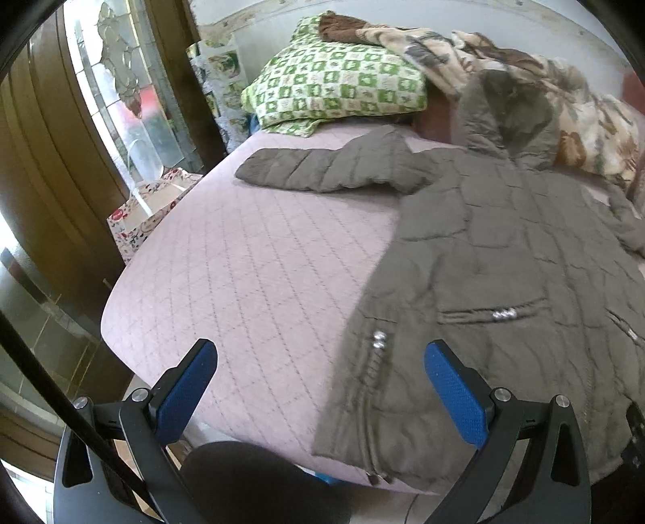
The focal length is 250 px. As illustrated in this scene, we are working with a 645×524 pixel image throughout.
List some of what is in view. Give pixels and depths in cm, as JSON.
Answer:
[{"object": "pink bed", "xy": [249, 257], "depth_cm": 34.2}]

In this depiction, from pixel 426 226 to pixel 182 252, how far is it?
0.387 m

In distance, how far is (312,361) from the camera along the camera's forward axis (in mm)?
233

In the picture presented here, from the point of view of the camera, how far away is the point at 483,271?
0.229m

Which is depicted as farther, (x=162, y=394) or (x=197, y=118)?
(x=197, y=118)

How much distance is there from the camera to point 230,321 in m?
0.277

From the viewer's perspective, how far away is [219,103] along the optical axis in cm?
75.3

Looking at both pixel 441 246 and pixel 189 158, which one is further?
pixel 189 158

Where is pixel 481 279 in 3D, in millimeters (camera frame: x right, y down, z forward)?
(169, 10, 223)

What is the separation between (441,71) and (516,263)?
51.5 centimetres

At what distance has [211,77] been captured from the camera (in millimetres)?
664

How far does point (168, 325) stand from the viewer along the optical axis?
289 mm

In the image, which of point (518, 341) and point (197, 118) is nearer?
point (518, 341)

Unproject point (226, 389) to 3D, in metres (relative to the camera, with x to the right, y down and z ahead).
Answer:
(-0.100, 0.126, 0.227)

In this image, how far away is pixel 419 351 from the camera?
188 millimetres

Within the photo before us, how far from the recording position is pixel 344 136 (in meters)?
0.576

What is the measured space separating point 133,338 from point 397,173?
0.467 m

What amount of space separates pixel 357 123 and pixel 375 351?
0.650 m
